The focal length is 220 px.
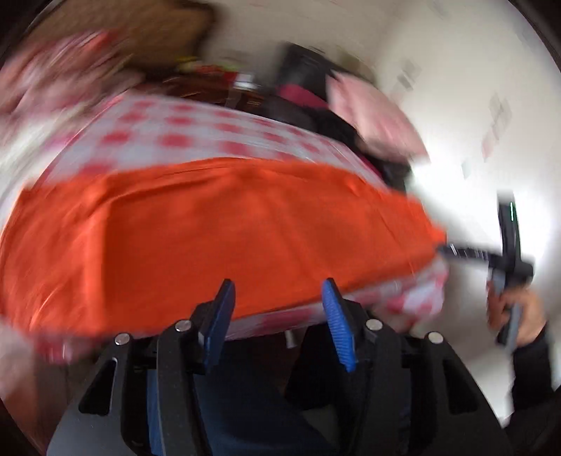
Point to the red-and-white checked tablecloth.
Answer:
(196, 137)

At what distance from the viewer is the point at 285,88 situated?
1041mm

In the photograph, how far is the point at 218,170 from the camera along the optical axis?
294mm

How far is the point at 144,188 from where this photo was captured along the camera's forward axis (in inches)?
8.71

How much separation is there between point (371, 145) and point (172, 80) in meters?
1.108

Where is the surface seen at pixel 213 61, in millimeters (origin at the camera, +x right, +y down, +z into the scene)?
(-475, -1190, 1119)

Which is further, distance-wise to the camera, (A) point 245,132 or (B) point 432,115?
(B) point 432,115

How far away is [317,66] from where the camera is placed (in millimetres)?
1045

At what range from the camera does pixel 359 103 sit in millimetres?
939

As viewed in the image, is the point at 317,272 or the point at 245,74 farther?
the point at 245,74

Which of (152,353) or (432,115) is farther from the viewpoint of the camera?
(432,115)

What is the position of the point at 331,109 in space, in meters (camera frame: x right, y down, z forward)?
(0.295, -0.705, 1.093)

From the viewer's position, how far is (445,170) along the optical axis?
0.930 meters

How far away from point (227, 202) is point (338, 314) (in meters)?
0.210

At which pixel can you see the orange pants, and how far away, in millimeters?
(217,225), 235 millimeters

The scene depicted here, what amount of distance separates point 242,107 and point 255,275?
45.86 inches

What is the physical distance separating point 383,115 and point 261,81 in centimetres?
93.3

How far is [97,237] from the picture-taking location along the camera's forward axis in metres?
0.154

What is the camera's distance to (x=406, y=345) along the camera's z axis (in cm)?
6.4
